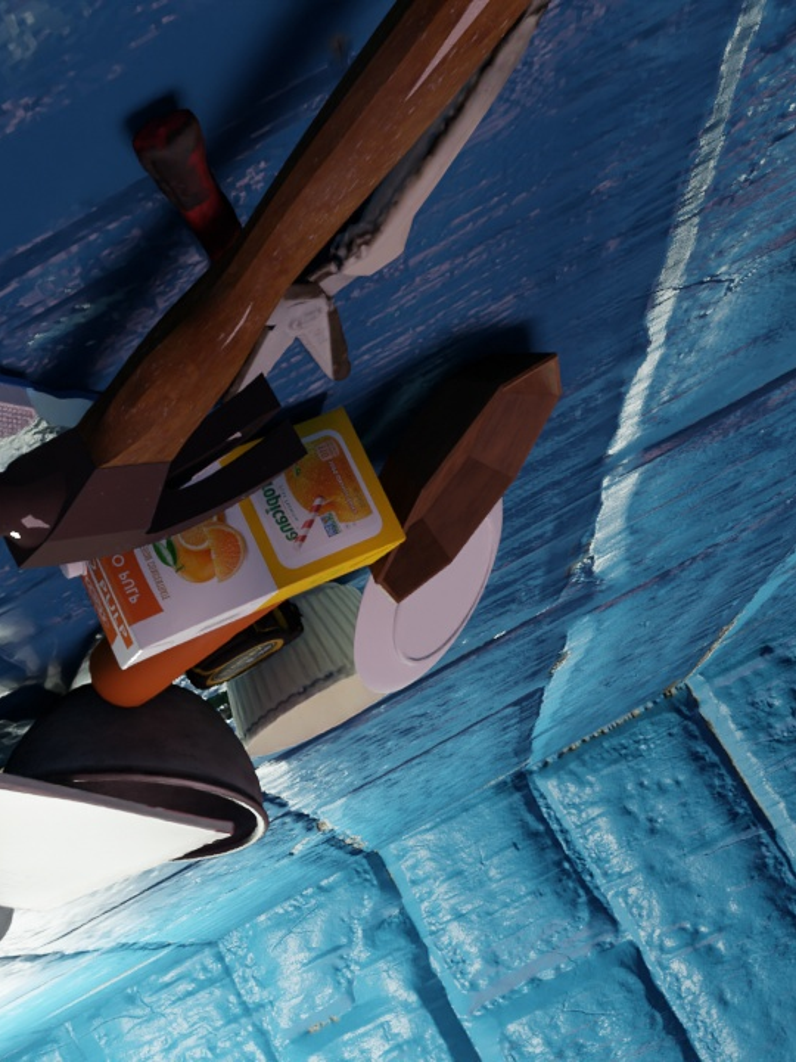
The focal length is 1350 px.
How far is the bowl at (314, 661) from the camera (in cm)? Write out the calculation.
Endpoints: (356, 589), (253, 758)
True size ≈ 11.4 cm
Size in pixels = √((356 - 253)² + (758 - 589)²) = 198 px
Depth = focal length × true size / size in pixels = 1350 × 11.4 / 198 = 77.7 cm
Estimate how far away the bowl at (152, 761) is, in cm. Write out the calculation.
Endpoints: (39, 718), (266, 829)
True size ≈ 13.4 cm
Size in pixels = √((266 - 39)² + (829 - 718)²) = 253 px
Depth = focal length × true size / size in pixels = 1350 × 13.4 / 253 = 71.5 cm
